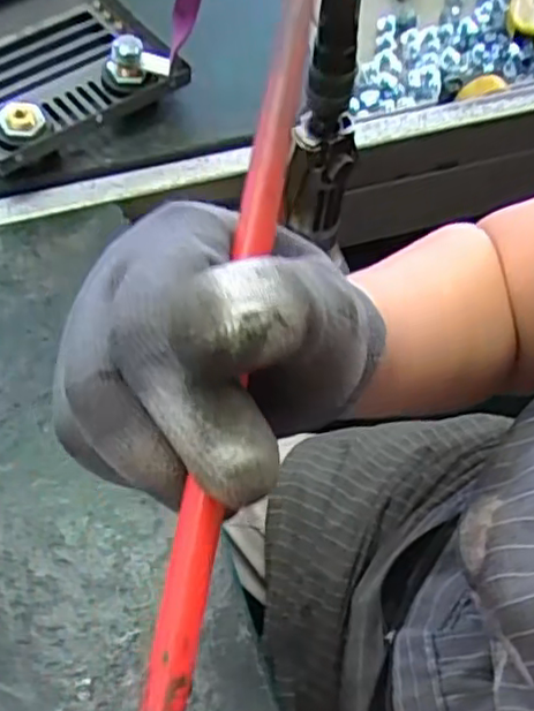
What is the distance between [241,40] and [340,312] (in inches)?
27.41

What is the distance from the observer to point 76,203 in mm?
504

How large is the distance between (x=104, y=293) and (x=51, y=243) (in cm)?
31.0

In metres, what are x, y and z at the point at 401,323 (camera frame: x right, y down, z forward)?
(0.059, -0.013, 0.336)

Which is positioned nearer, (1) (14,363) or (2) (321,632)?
(1) (14,363)

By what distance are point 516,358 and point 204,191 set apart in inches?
10.13

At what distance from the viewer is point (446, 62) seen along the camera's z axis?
2.304 feet

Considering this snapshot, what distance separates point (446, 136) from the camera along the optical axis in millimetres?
568

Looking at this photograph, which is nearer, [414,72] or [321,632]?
[321,632]

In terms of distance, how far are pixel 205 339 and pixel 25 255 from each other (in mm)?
355

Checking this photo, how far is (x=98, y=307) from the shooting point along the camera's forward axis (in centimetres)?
18.5

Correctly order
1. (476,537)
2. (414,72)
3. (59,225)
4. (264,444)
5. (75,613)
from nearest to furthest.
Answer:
(264,444)
(476,537)
(75,613)
(59,225)
(414,72)

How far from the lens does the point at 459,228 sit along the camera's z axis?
0.394 metres

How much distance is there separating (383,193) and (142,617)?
0.374 metres

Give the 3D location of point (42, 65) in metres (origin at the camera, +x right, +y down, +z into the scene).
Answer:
(-0.163, -0.208, 0.564)

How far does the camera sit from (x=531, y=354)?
371 millimetres

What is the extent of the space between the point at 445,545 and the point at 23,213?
335 mm

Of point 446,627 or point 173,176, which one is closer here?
point 446,627

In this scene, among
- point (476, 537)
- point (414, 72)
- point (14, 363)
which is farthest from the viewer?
point (414, 72)

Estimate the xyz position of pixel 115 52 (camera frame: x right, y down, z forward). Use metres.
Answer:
(-0.099, -0.195, 0.511)

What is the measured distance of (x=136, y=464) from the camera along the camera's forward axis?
0.584ft

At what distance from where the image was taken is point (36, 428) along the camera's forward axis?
16.39 inches

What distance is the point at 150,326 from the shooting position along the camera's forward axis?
16.3cm
